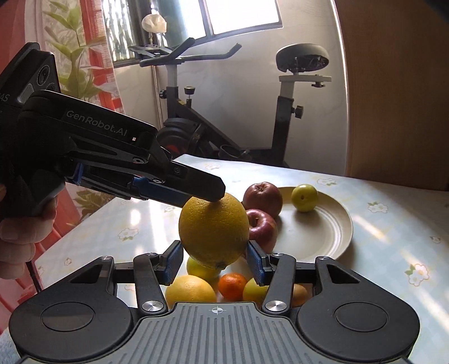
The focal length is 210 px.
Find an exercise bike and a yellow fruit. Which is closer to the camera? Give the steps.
Exercise bike: pixel (186, 133), depth ≈ 104.1 cm
Yellow fruit: pixel (214, 230), depth ≈ 12.1 cm
Comparison: 12.1 < 104.1
Closer: yellow fruit
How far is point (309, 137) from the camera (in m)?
1.005
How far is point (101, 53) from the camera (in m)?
0.649
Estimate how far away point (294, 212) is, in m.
0.345
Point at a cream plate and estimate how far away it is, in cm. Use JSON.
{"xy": [320, 231], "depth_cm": 29.1}
